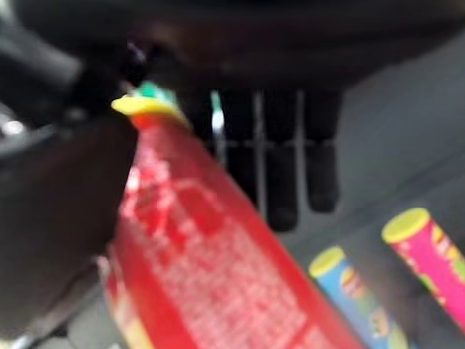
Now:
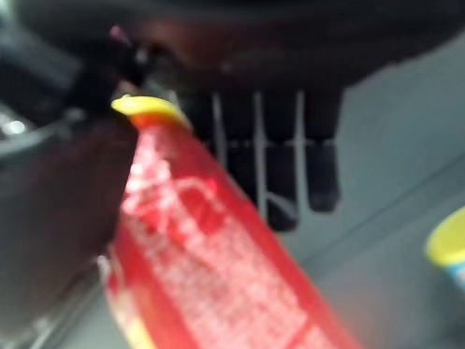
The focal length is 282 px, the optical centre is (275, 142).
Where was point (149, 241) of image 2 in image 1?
moved
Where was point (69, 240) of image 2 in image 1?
on the gripper
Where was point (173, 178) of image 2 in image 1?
moved
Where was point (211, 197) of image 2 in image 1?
moved
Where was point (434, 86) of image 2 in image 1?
[355, 173]
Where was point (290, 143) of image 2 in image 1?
on the gripper
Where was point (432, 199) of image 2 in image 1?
[353, 240]
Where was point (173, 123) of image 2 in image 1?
on the gripper
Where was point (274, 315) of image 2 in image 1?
moved
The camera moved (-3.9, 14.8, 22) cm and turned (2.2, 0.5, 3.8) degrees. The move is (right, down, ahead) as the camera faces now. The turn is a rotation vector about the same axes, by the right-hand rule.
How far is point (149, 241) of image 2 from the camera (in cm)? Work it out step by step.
Same point in image 1: it moved, so can't triangulate
Depth by eye ~ 7.9 cm
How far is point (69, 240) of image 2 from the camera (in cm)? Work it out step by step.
Same point in image 1: it moves with the camera, so can't triangulate
Depth by eye ~ 6.6 cm
